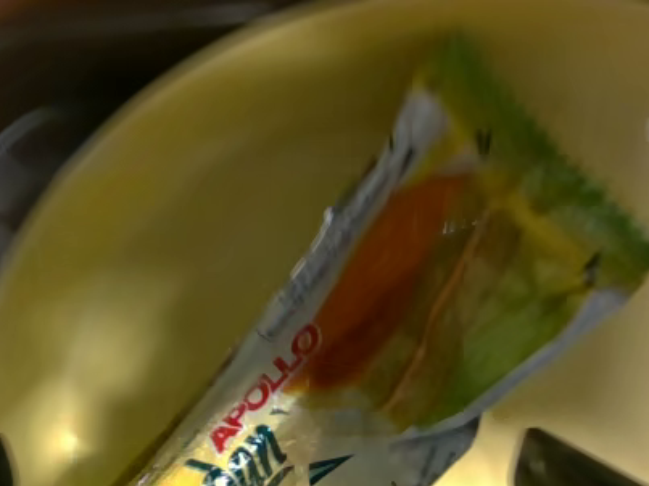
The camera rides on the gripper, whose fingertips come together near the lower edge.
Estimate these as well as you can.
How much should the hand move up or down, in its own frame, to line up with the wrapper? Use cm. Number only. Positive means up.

+3.7

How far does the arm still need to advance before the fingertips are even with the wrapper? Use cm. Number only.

1.6

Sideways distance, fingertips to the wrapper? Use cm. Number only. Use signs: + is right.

+4.0

